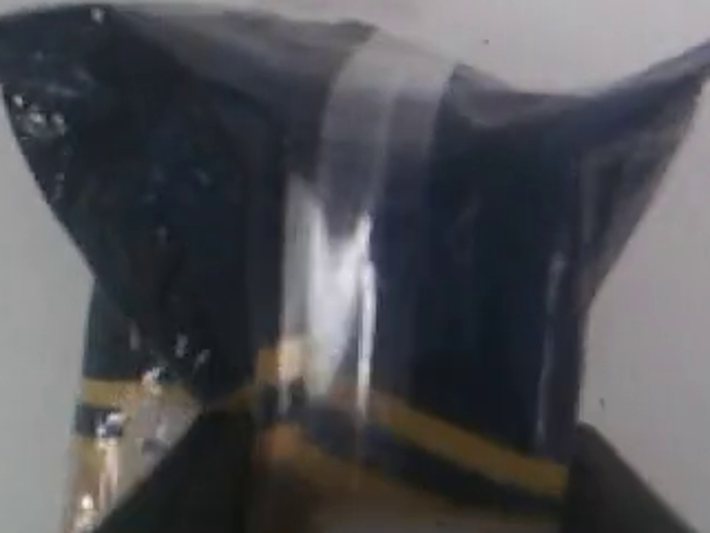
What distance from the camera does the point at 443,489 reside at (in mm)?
103

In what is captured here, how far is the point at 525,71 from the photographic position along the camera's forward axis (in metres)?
0.157

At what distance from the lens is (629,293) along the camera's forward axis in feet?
0.512

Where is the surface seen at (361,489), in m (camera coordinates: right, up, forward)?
(0.001, -0.021, 0.103)

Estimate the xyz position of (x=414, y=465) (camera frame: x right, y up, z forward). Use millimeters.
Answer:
(6, -19, 103)

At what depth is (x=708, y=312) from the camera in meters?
0.156

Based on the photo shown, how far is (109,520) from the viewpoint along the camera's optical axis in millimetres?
95

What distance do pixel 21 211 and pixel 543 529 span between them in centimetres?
9.2

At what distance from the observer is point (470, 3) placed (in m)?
0.156

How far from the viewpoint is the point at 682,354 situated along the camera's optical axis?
0.156 metres

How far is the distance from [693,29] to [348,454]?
89 mm

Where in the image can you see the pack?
(355, 235)

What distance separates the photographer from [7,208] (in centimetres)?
16.0

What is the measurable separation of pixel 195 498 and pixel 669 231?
8.6 centimetres
